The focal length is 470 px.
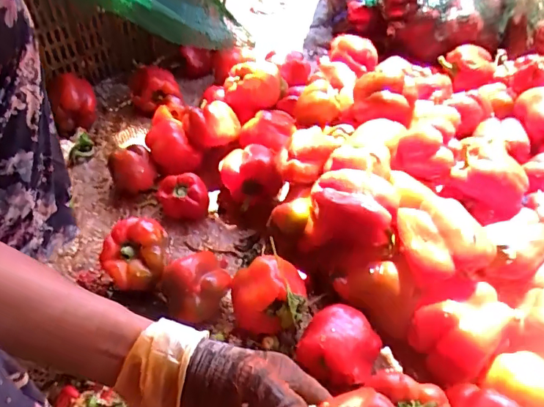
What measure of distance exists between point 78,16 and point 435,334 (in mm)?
824

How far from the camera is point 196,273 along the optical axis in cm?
61.8

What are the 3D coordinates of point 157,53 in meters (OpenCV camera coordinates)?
(-0.273, -0.360, 1.135)

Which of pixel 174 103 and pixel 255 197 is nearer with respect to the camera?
pixel 255 197

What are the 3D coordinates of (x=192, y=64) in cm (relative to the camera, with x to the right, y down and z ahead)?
(-18.3, -32.0, 109.5)

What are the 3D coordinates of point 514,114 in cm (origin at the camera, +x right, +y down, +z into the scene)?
(42.2, -15.5, 82.8)

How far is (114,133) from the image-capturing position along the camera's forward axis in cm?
95.2

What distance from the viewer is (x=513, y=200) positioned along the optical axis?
0.703 metres

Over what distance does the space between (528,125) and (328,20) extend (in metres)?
0.560

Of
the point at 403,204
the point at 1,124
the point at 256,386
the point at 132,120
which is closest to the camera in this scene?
the point at 256,386

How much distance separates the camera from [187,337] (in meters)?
0.329

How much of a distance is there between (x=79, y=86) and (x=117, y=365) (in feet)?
2.335

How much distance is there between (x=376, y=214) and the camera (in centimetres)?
63.1

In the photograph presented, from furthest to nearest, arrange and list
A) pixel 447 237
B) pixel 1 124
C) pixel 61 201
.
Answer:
pixel 447 237, pixel 61 201, pixel 1 124

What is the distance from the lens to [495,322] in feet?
1.860

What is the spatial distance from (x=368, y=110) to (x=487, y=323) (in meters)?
0.389

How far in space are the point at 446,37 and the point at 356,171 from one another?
58.5 centimetres

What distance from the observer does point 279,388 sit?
30.4 centimetres

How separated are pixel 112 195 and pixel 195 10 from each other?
0.449 m

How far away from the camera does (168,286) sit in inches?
24.70

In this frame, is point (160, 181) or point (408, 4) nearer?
point (160, 181)

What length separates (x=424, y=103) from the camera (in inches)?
32.31
